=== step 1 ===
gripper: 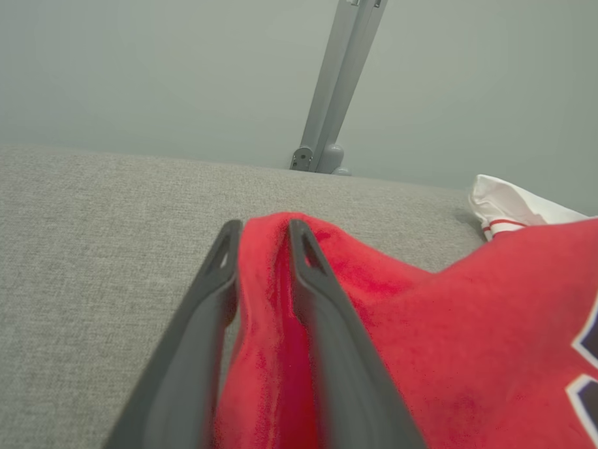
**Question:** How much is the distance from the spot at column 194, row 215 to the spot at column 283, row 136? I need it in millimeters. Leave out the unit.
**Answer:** 379

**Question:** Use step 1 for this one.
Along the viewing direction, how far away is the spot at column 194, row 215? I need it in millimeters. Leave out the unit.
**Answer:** 188

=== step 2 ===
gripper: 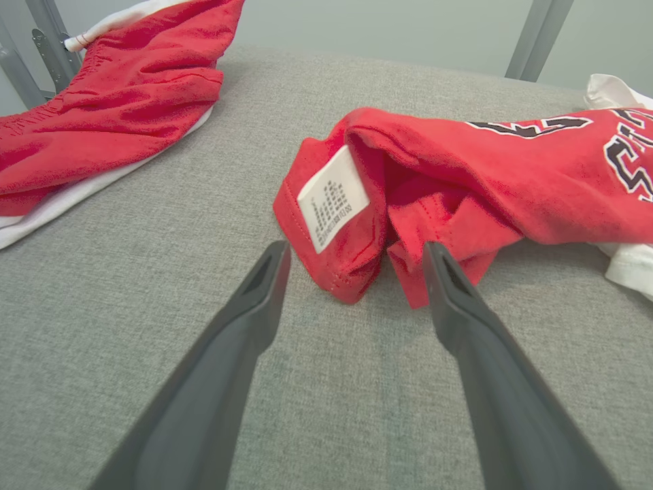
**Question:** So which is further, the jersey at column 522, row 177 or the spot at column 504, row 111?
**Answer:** spot at column 504, row 111

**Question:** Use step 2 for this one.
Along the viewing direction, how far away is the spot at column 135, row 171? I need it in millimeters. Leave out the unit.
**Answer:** 206

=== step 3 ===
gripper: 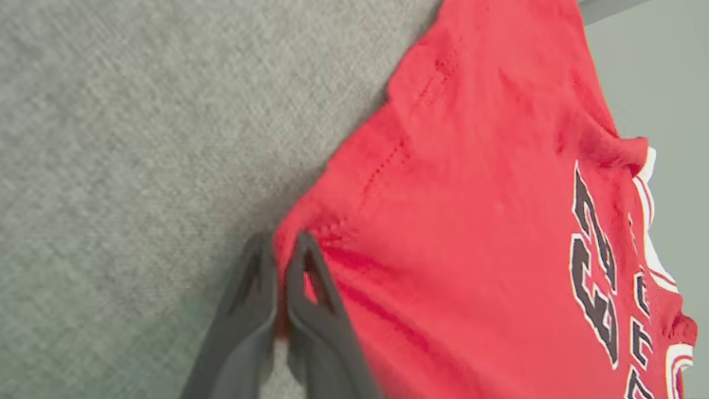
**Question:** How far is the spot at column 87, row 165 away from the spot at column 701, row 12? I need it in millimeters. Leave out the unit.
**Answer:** 789

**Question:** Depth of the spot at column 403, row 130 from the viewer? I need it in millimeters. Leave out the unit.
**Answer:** 144

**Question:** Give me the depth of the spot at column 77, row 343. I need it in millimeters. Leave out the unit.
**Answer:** 69

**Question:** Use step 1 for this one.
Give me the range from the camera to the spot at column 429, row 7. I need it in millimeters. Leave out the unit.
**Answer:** 452

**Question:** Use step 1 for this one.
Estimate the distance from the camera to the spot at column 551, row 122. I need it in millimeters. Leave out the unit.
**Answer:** 622

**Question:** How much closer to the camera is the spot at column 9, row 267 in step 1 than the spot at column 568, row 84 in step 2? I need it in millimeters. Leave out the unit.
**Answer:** 468

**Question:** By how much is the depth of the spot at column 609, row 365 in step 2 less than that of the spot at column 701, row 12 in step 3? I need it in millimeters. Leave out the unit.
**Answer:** 526

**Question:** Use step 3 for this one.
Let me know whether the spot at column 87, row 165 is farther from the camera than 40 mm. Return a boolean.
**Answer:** true

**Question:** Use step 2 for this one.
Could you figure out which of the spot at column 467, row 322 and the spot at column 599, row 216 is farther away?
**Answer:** spot at column 599, row 216

